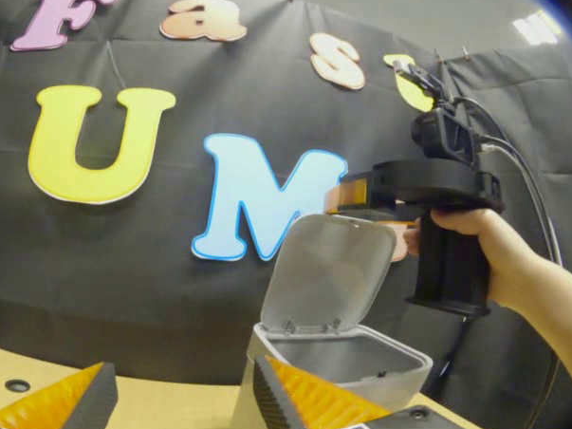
Operator: At what distance from the camera does the point at (301,99) appear (inches)? Answer in a sentence.
Robot: The camera is 31.9 inches from the point at (301,99).
Operator: Which is closer: the point at (334,113), the point at (175,68)? Tell me briefly.
Robot: The point at (175,68), I think.
Operator: Tell me how far into the scene the point at (298,78) sits, measured from the camera. Answer in inches. Tell me briefly.
Robot: Estimated at 32.0 inches.
Operator: From where this photo was taken, how far away is the point at (175,416) (inches)? Tell me briefly.
Robot: About 19.0 inches from the camera.
Operator: How far away from the viewer does the point at (208,34) sit (inches)? Tell me briefly.
Robot: Depth: 29.3 inches.
Operator: Are the camera and the point at (356,147) less than 50 inches apart?
Robot: Yes
